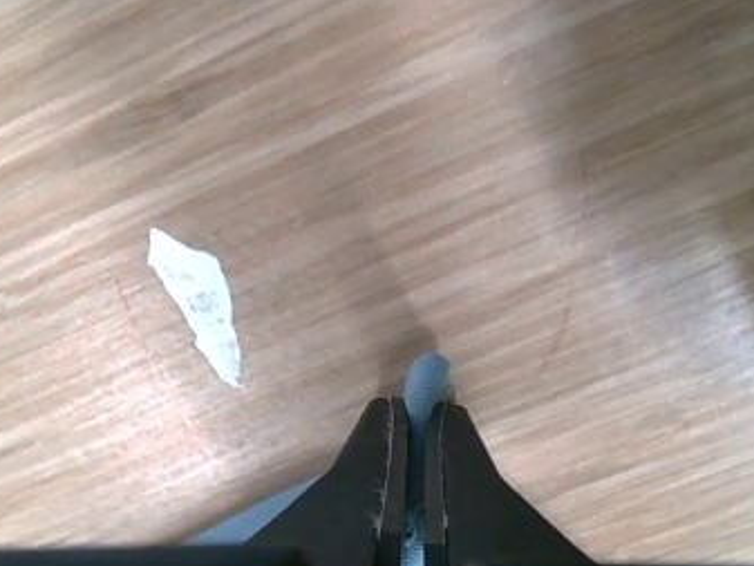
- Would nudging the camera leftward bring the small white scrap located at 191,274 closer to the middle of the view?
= yes
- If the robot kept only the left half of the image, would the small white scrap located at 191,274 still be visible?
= yes
